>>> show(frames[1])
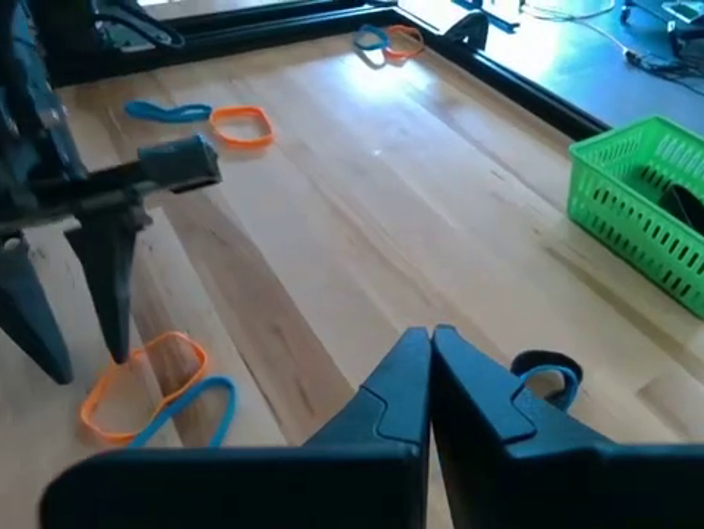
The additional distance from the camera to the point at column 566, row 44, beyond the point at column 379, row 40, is 2121 millimetres.
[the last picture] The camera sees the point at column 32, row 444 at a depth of 241 millimetres.
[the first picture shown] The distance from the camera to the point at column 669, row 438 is 242 millimetres.
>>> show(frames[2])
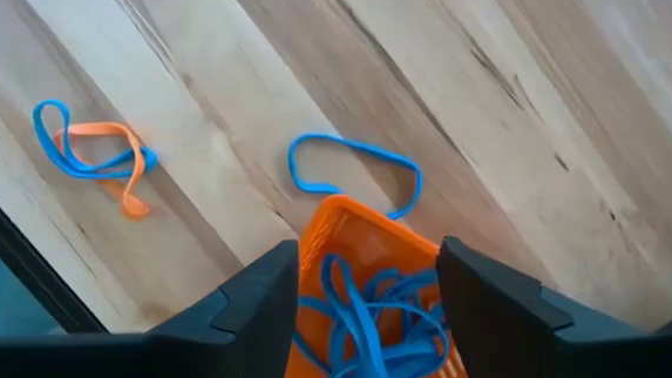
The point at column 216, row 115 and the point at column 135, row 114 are 45 millimetres apart.
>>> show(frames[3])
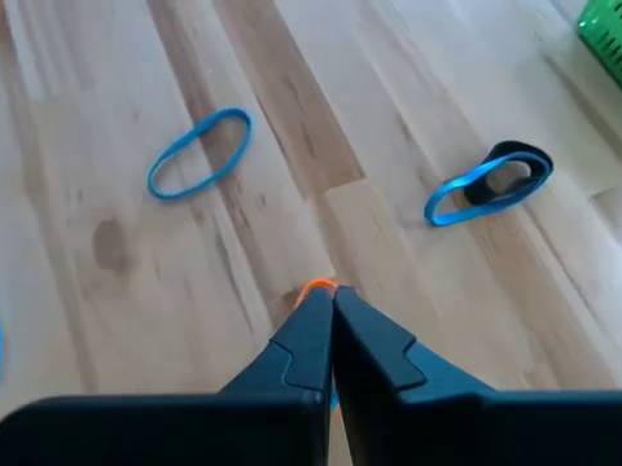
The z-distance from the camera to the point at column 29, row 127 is 238 millimetres.
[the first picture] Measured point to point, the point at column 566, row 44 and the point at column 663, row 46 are 604 millimetres apart.
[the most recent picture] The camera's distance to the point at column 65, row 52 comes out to 261 millimetres.
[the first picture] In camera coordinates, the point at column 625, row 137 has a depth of 356 millimetres.
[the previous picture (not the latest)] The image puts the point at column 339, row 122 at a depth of 198 millimetres.
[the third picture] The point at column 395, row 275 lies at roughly 240 millimetres from the camera.
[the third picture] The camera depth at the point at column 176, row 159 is 245 millimetres.
